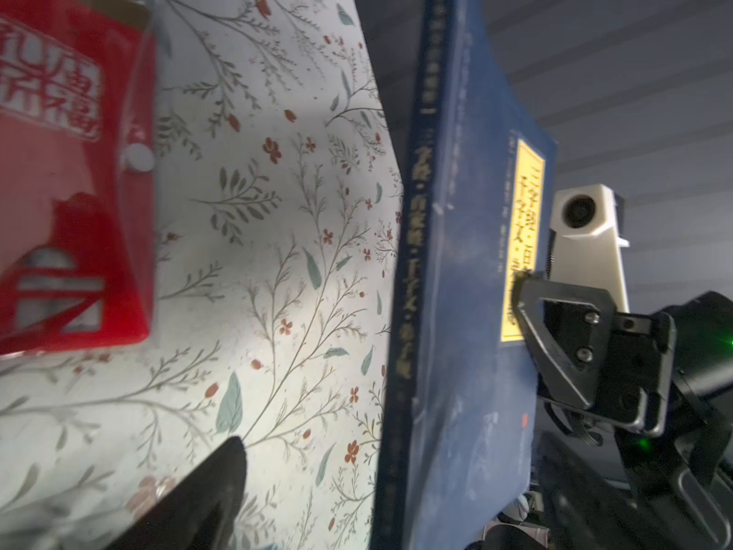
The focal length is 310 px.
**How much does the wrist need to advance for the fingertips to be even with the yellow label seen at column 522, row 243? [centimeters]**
~7.7cm

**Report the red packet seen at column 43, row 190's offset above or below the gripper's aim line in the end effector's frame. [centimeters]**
6.1cm up

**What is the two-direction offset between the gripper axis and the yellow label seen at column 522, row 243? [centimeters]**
6.6cm right and 3.4cm up

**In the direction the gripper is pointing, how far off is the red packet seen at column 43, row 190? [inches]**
~2.4in

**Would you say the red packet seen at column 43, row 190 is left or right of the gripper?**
left

